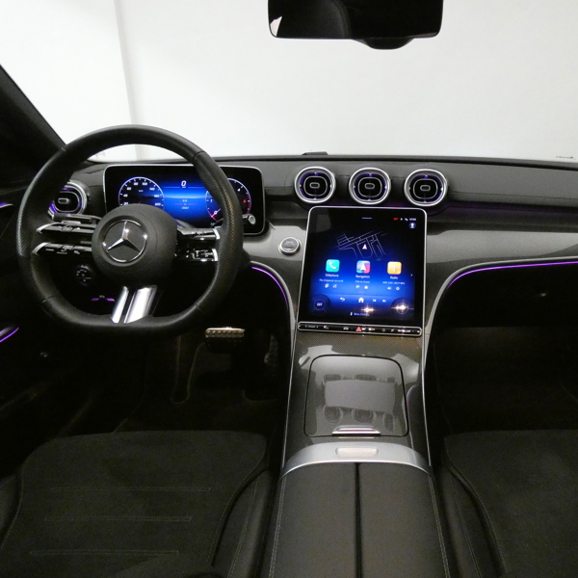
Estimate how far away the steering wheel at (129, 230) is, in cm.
74.5
